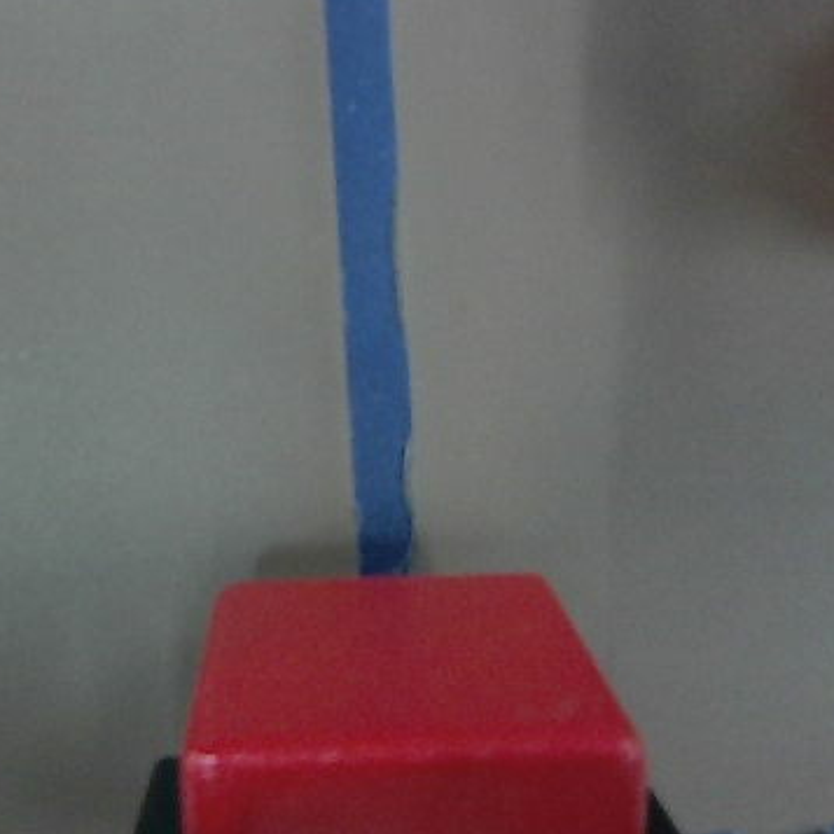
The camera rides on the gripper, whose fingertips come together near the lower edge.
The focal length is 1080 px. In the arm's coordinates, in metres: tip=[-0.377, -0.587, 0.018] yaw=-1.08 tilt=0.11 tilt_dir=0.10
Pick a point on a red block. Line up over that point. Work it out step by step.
Red block: at (417, 774)
Going straight down, the gripper lands at: (389, 815)
Gap right in the image ~ -0.001 m
Gap up in the image ~ 0.021 m
Image right, in the arm's axes = (cos(yaw), sin(yaw)) = (cos(-1.08), sin(-1.08)) = (0.471, -0.882)
Image up, in the arm's axes = (-sin(yaw), cos(yaw)) = (0.882, 0.471)
Move = gap right * image right + gap up * image up = -0.001 * (0.471, -0.882) + 0.021 * (0.882, 0.471) = (0.018, 0.011) m
Goal = tip + move = (-0.377, -0.587) + (0.018, 0.011) = (-0.359, -0.576) m
Length of the move = sqrt(0.018**2 + 0.011**2) = 0.021 m
Already lined up (within 0.02 m)? 0.021 >= 0.02, so no
